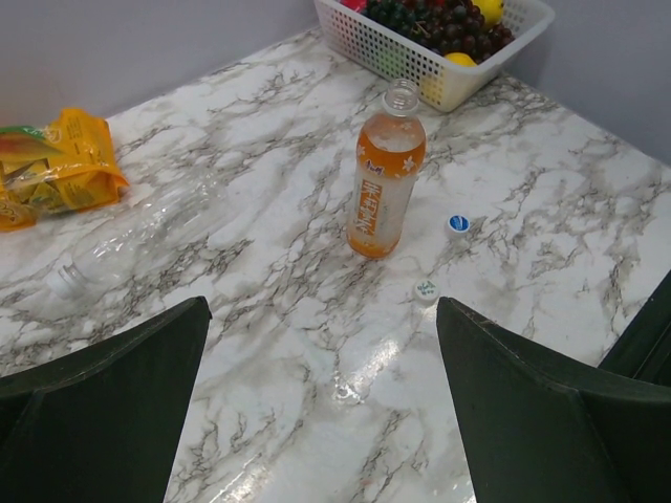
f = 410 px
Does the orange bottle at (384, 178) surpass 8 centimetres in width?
No

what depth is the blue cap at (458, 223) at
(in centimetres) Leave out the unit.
52.1

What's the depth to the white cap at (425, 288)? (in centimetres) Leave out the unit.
47.3

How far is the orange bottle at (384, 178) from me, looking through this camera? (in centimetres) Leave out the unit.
37.7

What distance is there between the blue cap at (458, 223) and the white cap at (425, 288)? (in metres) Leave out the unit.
0.106

